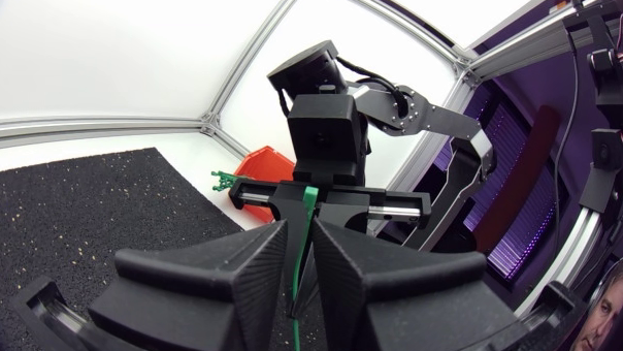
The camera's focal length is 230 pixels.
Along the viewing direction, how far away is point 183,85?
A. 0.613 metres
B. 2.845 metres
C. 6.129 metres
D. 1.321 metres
A
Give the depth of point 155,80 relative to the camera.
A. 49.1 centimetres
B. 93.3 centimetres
A
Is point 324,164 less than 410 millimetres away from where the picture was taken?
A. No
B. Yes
B
